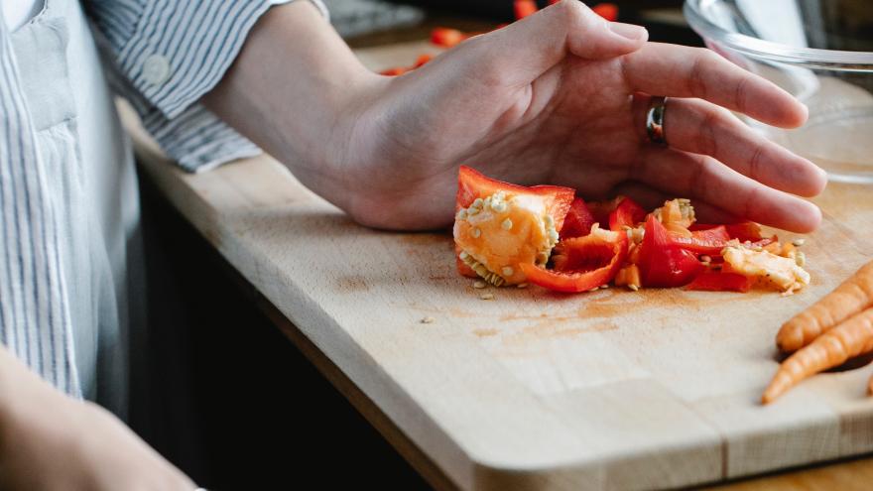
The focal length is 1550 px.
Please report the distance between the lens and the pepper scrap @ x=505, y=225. 57.6 cm.
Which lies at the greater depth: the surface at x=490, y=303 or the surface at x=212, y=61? The surface at x=212, y=61.
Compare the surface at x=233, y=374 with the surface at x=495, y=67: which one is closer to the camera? The surface at x=495, y=67.
